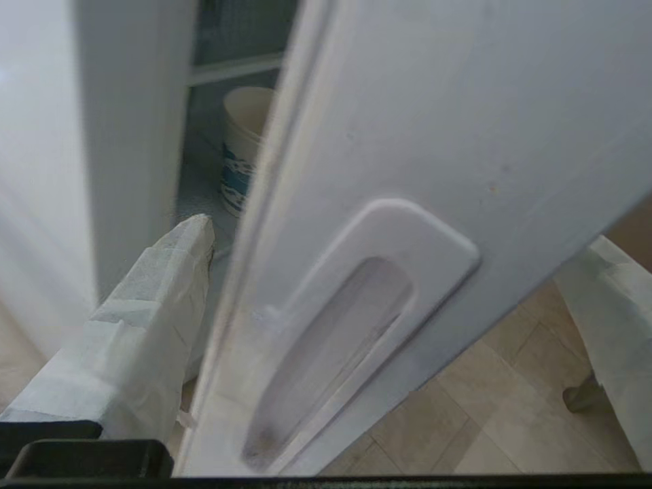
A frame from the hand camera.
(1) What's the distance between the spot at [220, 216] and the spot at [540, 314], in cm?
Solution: Around 173.2 cm
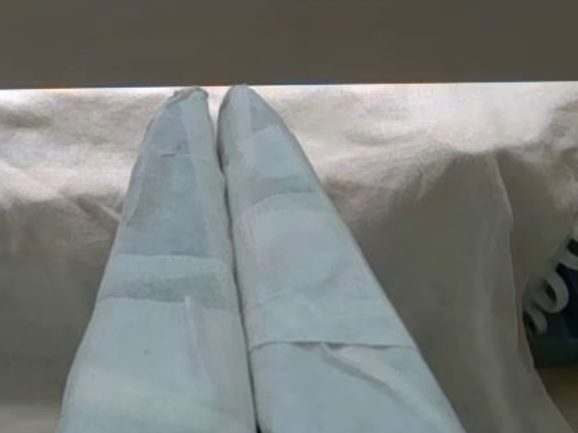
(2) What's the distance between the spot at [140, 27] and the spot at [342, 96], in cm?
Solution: Around 34.3 cm
